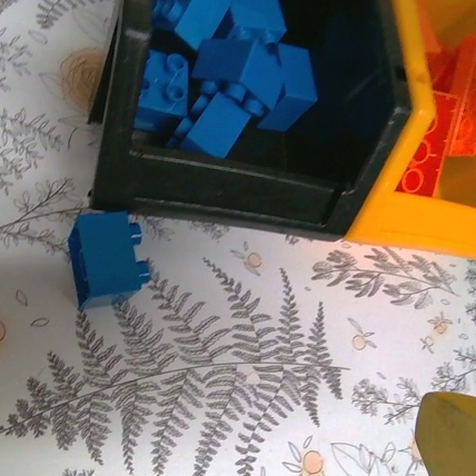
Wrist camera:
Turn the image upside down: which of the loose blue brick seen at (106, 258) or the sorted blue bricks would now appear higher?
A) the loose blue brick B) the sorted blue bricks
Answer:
A
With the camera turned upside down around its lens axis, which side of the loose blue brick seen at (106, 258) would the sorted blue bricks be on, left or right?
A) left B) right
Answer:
A
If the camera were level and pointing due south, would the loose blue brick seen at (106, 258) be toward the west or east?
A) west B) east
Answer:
B
